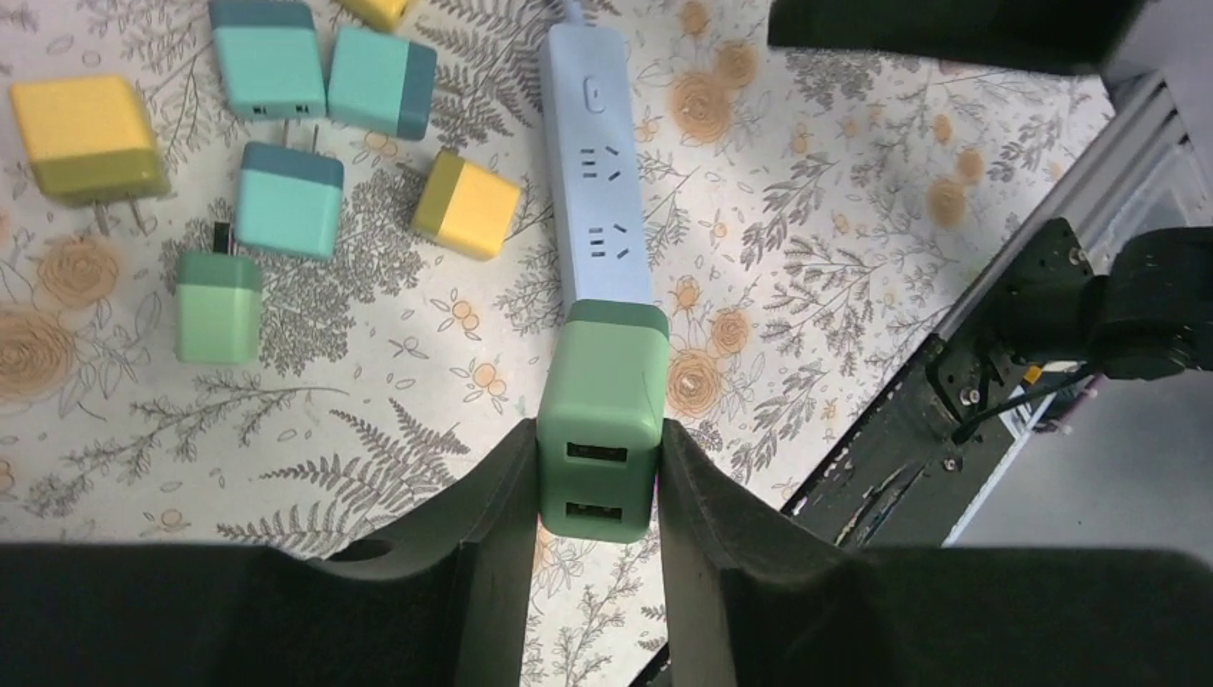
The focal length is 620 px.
the green plug at pixel column 604, row 390 measured length - 0.06 m
farther target (the green plug at pixel column 604, row 390, the power strip at pixel column 582, row 53) - The power strip
